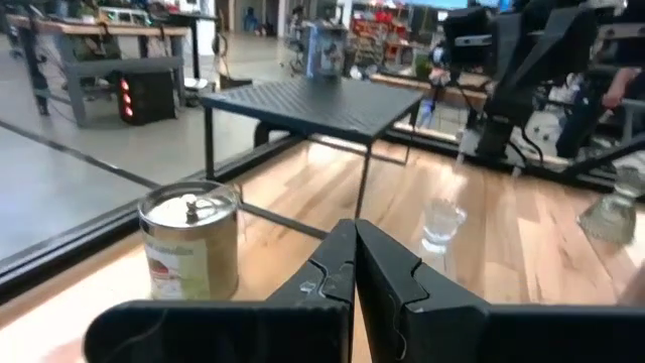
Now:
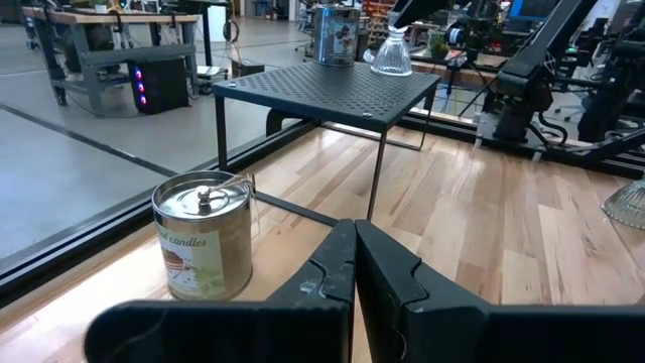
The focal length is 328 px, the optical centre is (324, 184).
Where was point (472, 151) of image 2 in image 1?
[455, 166]
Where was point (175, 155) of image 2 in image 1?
[160, 167]
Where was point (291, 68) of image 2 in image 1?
[280, 82]
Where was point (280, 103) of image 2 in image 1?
[269, 115]
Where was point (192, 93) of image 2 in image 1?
[179, 105]
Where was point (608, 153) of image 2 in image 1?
[582, 169]
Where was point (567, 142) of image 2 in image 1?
[545, 159]
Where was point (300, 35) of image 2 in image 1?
[288, 52]
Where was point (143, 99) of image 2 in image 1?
[128, 110]
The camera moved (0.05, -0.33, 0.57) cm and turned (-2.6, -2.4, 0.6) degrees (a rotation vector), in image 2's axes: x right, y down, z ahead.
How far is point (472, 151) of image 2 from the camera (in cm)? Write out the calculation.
In image 1: (455, 166)
Lens distortion: small
Without the rotation = (455, 166) rotated by (2.6, 2.4, -0.6) degrees = (471, 149)
Shift in y = 149 − 151 = -2 px, too small to triangulate
Estimated depth ≈ 64.0 cm
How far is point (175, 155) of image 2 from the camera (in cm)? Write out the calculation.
In image 1: (160, 167)
Lens distortion: small
Without the rotation = (160, 167) rotated by (2.6, 2.4, -0.6) degrees = (176, 154)
Shift in x = 176 − 175 = 1 px, too small to triangulate
Estimated depth ≈ 238.4 cm
